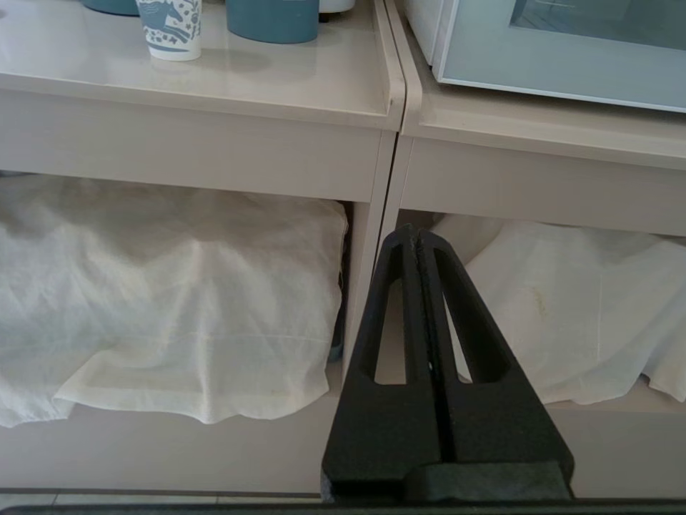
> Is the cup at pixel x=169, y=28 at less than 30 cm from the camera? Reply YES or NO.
NO
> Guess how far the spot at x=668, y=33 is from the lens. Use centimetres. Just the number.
47.6
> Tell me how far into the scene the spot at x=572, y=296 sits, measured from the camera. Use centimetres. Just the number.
72.8
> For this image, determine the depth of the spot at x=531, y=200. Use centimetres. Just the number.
51.1
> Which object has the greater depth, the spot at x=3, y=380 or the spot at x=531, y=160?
spot at x=3, y=380
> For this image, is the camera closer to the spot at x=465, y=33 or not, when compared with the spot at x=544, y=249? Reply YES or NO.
YES
